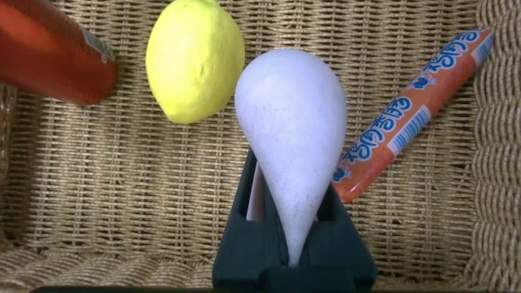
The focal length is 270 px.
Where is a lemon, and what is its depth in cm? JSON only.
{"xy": [195, 61], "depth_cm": 16.3}
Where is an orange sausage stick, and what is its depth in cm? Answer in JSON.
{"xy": [416, 114], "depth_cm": 18.6}
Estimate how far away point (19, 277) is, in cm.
17.4
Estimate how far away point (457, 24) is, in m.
0.22
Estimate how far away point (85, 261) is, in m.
0.20
